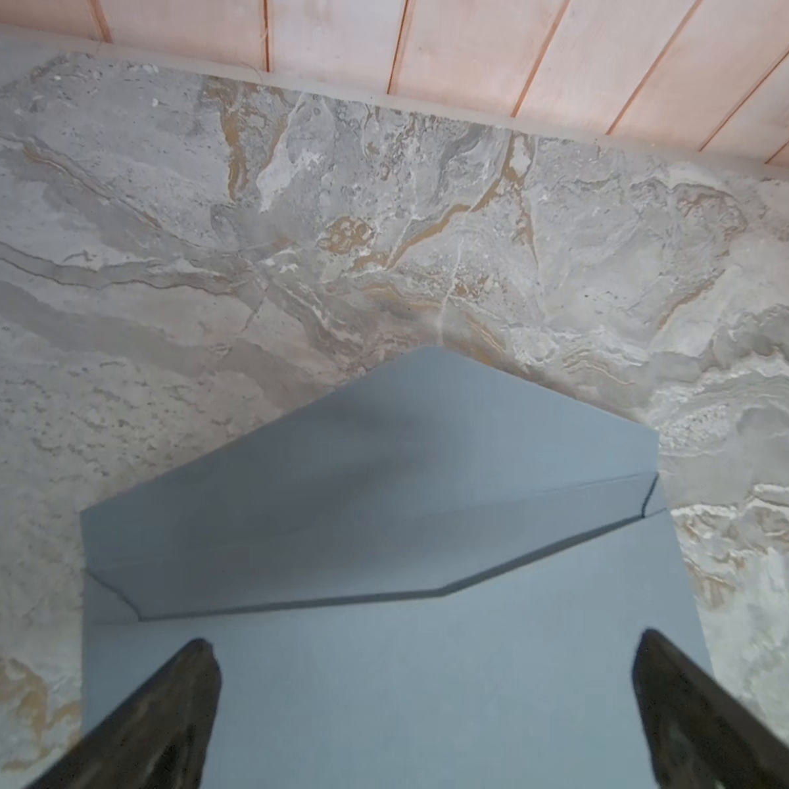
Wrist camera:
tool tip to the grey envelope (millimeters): 65
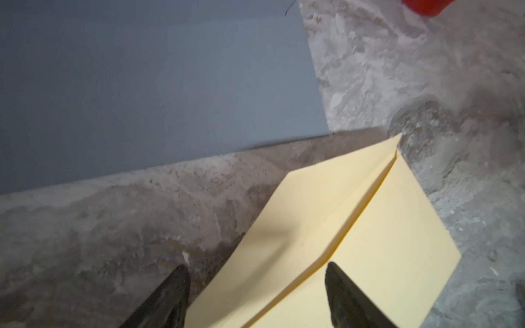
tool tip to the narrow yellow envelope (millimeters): 84
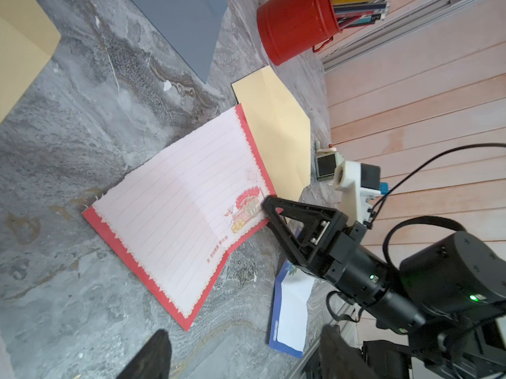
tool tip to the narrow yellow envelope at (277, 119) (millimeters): 364
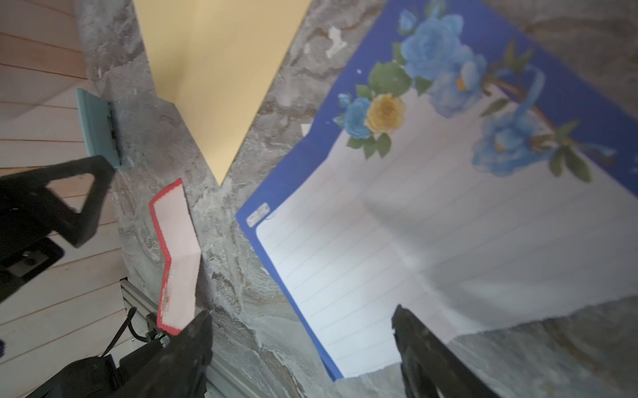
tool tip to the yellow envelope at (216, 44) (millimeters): 202
